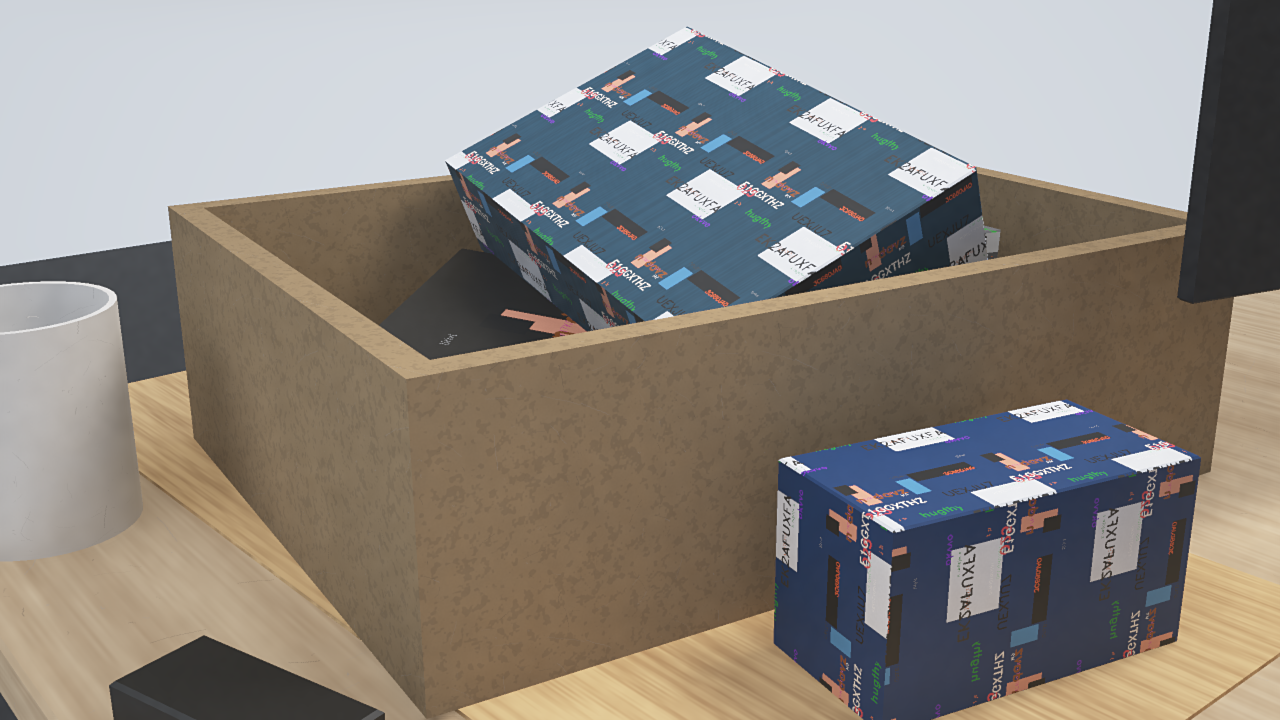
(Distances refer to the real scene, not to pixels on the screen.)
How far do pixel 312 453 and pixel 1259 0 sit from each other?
388 millimetres

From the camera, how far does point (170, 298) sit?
4.364 metres

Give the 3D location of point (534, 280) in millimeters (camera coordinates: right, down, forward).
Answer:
(-51, -38, 672)

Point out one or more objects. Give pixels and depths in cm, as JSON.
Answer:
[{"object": "box", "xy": [980, 557], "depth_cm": 45.1}]

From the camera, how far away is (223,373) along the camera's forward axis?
630 millimetres

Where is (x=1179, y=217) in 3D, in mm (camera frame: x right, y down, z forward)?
(247, -65, 637)

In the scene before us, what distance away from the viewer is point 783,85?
2.187ft

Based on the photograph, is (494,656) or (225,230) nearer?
(494,656)

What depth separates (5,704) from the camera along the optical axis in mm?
2163

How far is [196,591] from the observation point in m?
0.555

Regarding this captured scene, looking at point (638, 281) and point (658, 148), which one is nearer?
point (638, 281)

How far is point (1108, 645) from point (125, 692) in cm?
33.5

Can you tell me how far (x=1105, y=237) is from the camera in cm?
67.5

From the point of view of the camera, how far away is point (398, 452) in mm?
444

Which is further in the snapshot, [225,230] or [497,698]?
[225,230]

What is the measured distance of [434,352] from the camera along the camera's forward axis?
60.9 cm

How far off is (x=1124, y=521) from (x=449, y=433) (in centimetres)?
23.2

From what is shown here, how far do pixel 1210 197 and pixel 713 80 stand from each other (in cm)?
25.3
